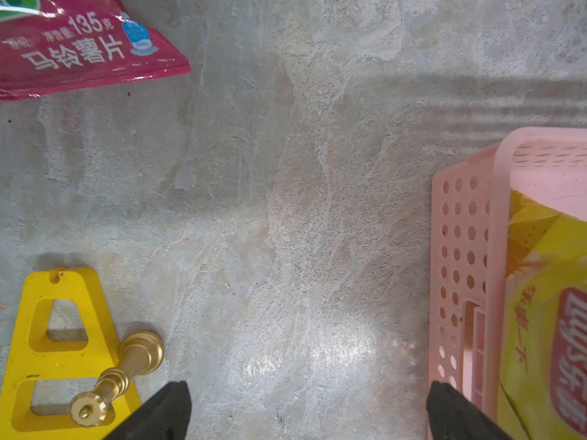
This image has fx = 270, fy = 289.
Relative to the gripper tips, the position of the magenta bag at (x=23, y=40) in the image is higher.
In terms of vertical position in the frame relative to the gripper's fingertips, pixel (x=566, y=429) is further down.
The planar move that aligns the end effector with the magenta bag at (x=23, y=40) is 13.5 cm left and 10.9 cm up.
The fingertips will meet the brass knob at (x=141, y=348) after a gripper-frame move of 11.9 cm left, 6.4 cm down and 7.6 cm forward.
